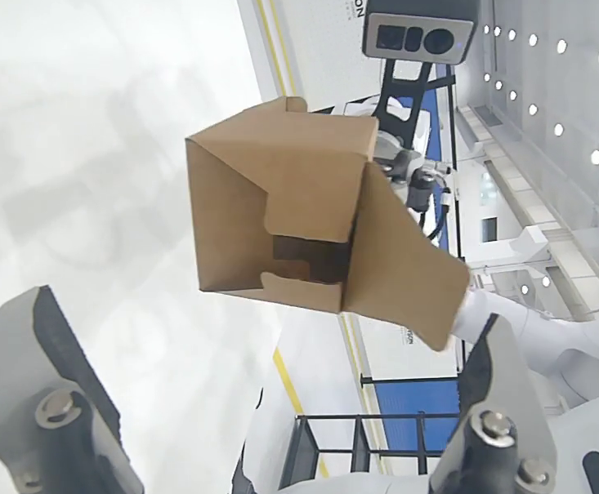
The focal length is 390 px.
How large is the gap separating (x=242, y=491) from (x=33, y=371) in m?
0.958

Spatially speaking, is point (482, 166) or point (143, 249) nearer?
point (143, 249)

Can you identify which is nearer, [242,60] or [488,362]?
[488,362]

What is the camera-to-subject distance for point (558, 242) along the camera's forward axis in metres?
5.416

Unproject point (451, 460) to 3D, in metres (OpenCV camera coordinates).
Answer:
(0.033, 0.046, 0.080)

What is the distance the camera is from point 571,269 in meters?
5.120

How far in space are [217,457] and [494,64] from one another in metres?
7.722

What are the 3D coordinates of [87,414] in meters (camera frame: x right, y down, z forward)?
(-0.041, 0.032, 0.070)

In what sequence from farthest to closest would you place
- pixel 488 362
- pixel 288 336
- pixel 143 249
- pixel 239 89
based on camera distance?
pixel 288 336
pixel 239 89
pixel 143 249
pixel 488 362

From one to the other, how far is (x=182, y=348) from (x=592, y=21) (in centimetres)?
618.6

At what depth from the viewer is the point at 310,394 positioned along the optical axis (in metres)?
2.627

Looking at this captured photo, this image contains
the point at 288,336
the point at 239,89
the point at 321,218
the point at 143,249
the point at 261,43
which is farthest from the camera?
the point at 261,43

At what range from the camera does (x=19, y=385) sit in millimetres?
73

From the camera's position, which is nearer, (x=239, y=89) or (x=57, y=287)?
(x=57, y=287)

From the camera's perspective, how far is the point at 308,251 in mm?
196

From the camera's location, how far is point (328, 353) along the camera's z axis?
3154mm

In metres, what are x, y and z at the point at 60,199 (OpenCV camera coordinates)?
(-0.167, -0.034, 0.270)

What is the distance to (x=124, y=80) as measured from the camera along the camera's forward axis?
0.360m

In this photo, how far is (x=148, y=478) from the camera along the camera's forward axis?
0.305 metres

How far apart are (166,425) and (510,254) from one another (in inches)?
241.93

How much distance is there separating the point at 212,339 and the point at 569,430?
43.7cm

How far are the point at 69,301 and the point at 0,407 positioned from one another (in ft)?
0.719

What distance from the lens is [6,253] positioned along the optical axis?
8.81 inches
